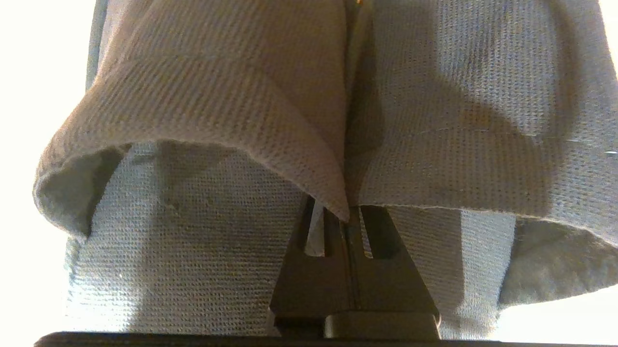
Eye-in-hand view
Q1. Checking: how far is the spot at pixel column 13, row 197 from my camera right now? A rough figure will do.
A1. Approximately 25 cm.

